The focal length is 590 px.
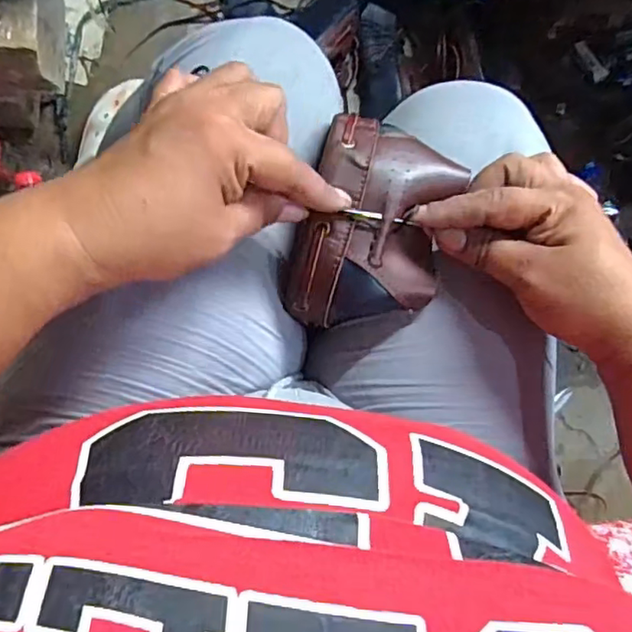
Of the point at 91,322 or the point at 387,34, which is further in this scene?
the point at 387,34

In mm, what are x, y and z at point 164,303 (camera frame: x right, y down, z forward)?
(-78, -7, 307)

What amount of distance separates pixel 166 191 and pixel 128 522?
132 millimetres

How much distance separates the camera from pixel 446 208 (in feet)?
1.020

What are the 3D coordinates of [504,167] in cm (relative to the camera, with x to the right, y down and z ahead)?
(10.3, -8.1, 32.6)

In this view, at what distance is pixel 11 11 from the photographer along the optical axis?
1.693 feet

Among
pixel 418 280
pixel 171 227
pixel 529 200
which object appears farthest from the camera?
pixel 418 280

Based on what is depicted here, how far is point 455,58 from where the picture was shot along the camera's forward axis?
731 millimetres

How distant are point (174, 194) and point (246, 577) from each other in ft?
0.498

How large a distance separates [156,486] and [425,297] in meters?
0.184

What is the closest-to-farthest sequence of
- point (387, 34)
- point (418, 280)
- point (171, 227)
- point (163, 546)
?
point (163, 546)
point (171, 227)
point (418, 280)
point (387, 34)

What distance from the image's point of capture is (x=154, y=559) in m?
0.154

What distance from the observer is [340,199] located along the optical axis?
0.988ft

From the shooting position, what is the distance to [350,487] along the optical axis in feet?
0.706

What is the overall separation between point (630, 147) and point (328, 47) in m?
0.414

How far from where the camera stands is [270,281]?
334 millimetres

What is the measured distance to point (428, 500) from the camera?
8.57 inches

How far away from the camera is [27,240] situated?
0.229 m

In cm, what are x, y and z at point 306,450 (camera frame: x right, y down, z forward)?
(-0.4, 5.1, 22.4)

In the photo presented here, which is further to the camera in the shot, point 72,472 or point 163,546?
point 72,472

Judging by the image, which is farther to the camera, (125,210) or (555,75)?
(555,75)

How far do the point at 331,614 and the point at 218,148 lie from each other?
179mm

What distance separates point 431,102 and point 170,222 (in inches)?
8.74
